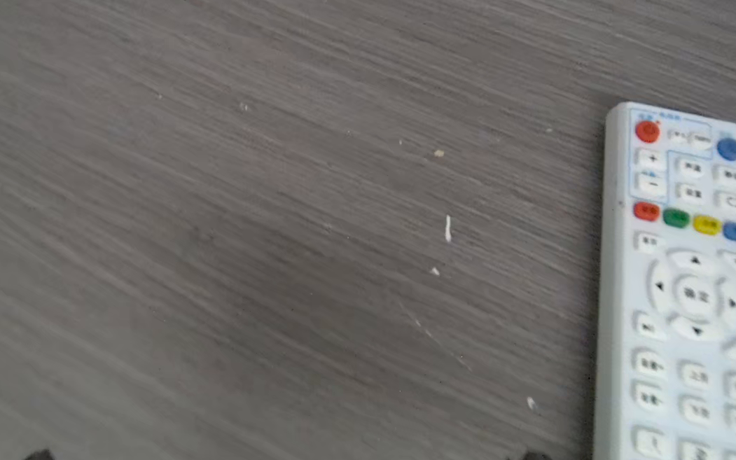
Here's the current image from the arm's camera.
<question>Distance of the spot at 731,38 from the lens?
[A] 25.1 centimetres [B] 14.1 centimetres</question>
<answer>A</answer>
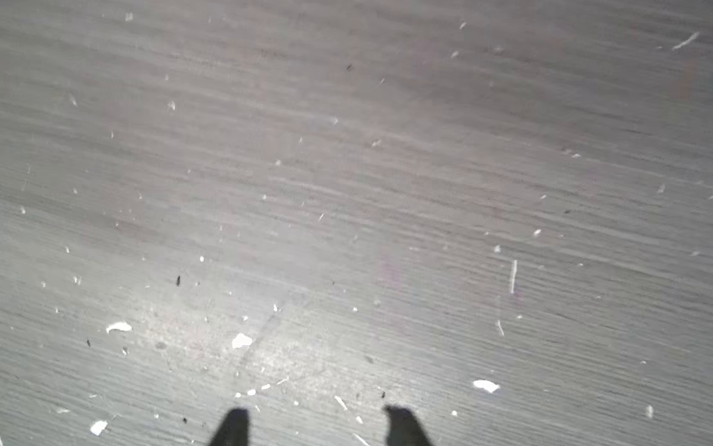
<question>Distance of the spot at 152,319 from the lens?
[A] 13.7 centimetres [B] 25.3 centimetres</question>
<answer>B</answer>
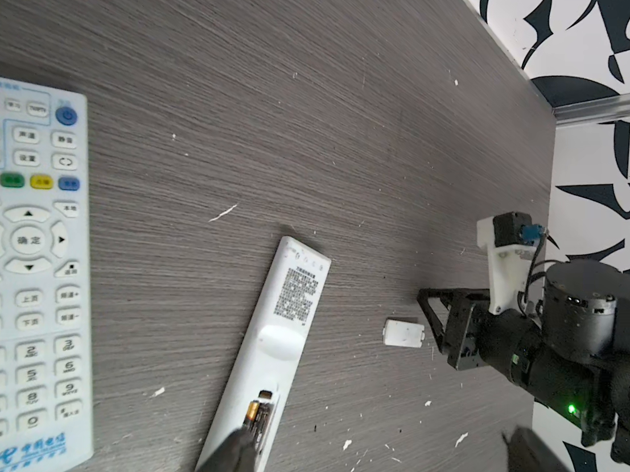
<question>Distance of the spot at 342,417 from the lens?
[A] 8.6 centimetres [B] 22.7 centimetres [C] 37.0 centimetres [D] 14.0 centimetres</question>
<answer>C</answer>
